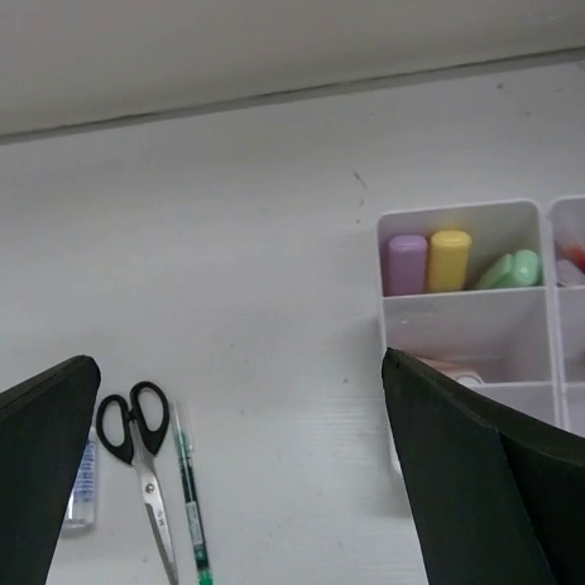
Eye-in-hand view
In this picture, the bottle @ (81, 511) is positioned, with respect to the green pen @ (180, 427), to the left.
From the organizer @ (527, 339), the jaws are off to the left as seen in the photo.
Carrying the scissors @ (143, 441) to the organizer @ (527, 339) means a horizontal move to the right in the frame.
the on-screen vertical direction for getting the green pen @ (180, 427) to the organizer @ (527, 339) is up
